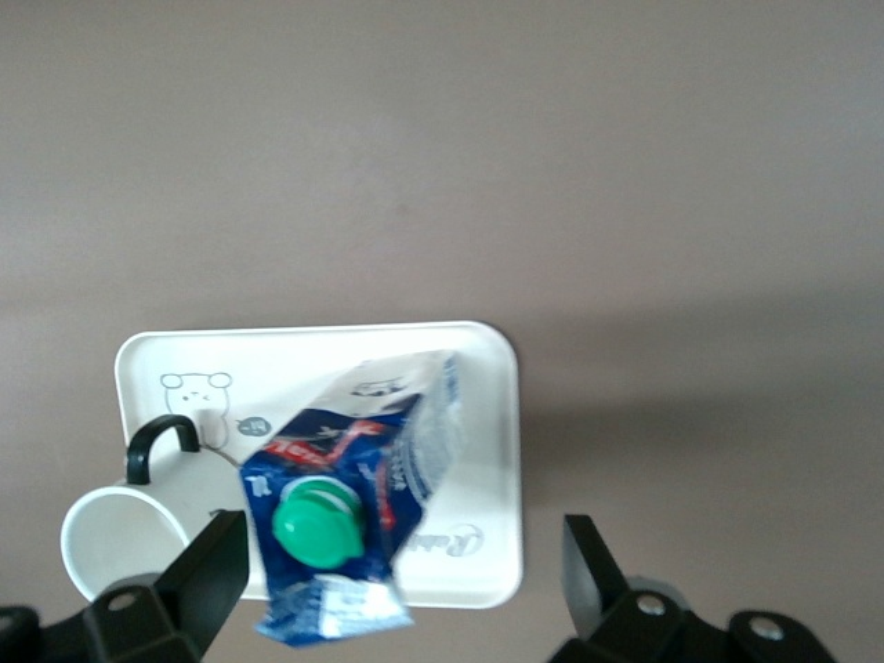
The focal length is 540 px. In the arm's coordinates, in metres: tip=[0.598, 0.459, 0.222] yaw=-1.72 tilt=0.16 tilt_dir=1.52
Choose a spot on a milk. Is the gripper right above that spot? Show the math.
Milk: at (351, 484)
Where the gripper would land: (475, 375)
Gap right in the picture ≈ -0.022 m
Gap up in the picture ≈ 0.009 m, after correcting for the viewing angle (in raw pixels, the point is below the landing spot)
Picture right, in the arm's axes = (cos(yaw), sin(yaw)) = (cos(-1.72), sin(-1.72)) = (-0.149, -0.989)
Picture up, in the arm's axes = (-sin(yaw), cos(yaw)) = (0.989, -0.149)
Move = gap right × picture right + gap up × picture up = -0.022 × (-0.149, -0.989) + 0.009 × (0.989, -0.149) = (0.012, 0.020) m
Target = tip + move = (0.598, 0.459) + (0.012, 0.020) = (0.610, 0.479) m
Distance to move = √(0.012² + 0.020²) = 0.023 m
Lined up (within 0.02 m)? 0.023 ≥ 0.02, so no
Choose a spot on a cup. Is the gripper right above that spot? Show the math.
Cup: at (122, 540)
Where the gripper would land: (475, 375)
Gap right in the picture ≈ -0.264 m
Gap up in the picture ≈ -0.124 m
Picture right, in the arm's axes = (cos(yaw), sin(yaw)) = (cos(-1.72), sin(-1.72)) = (-0.149, -0.989)
Picture up, in the arm's axes = (-sin(yaw), cos(yaw)) = (0.989, -0.149)
Move = gap right × picture right + gap up × picture up = -0.264 × (-0.149, -0.989) + (-0.124) × (0.989, -0.149) = (-0.083, 0.280) m
Target = tip + move = (0.598, 0.459) + (-0.083, 0.280) = (0.515, 0.739) m
Distance to move = √((-0.083)² + 0.280²) = 0.292 m
Lined up (within 0.02 m)? 0.292 ≥ 0.02, so no
